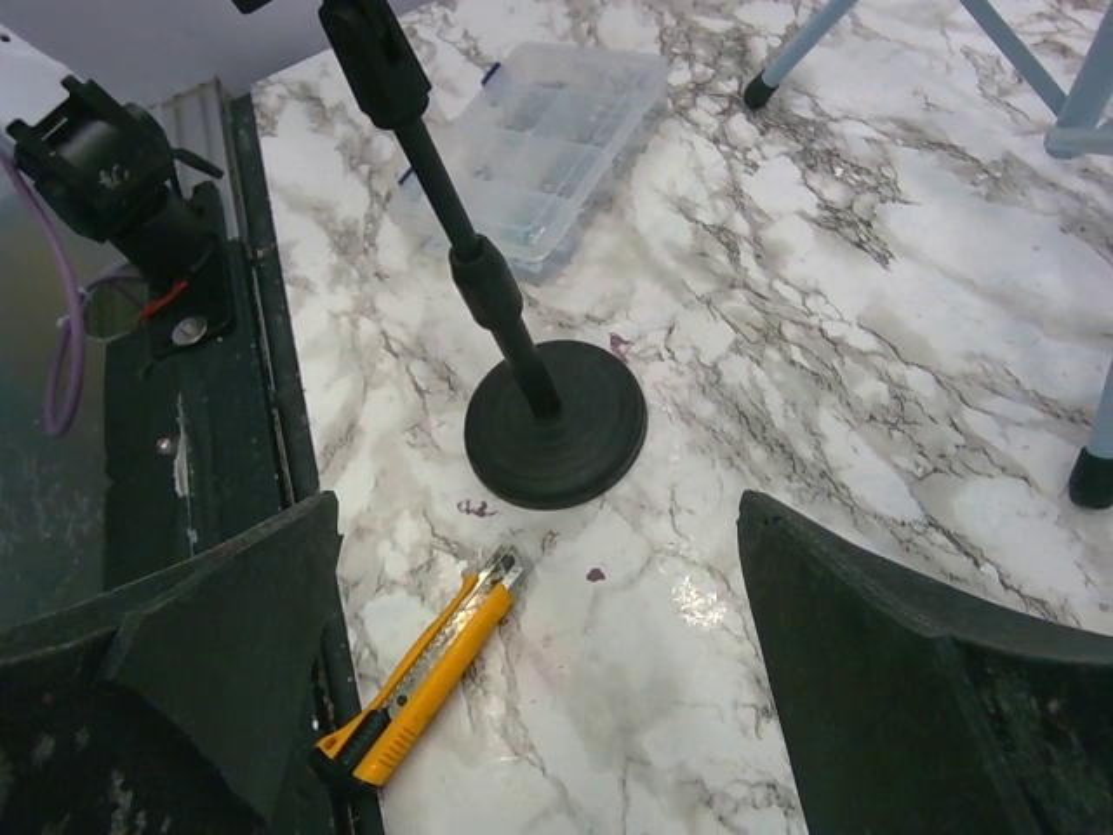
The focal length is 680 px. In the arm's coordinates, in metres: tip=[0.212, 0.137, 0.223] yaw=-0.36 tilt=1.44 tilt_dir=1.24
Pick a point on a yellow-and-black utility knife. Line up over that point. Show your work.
Yellow-and-black utility knife: pixel (357, 757)
Going straight down, the gripper lands at: (645, 695)
Offset right in the image ≈ -0.138 m
Offset up in the image ≈ -0.025 m
Image right, in the arm's axes = (cos(yaw), sin(yaw)) = (cos(-0.36), sin(-0.36)) = (0.936, -0.352)
Image up, in the arm's axes = (-sin(yaw), cos(yaw)) = (0.352, 0.936)
Move = offset right × image right + offset up × image up = -0.138 × (0.936, -0.352) + (-0.025) × (0.352, 0.936) = (-0.138, 0.025) m
Target = tip + move = (0.212, 0.137) + (-0.138, 0.025) = (0.074, 0.162) m
Distance to move = √((-0.138)² + 0.025²) = 0.140 m
Lined up to begin with (within 0.02 m)? 0.140 ≥ 0.02, so no
